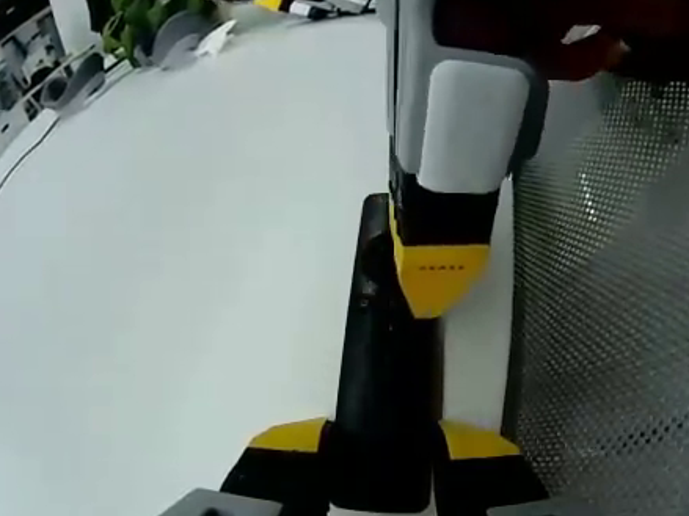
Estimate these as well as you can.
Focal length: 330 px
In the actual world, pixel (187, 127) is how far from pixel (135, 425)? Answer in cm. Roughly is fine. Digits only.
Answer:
26
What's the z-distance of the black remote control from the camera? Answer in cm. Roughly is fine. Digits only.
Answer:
12
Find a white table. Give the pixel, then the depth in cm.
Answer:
(164, 278), 18 cm
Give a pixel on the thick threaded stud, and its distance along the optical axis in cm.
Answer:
not found
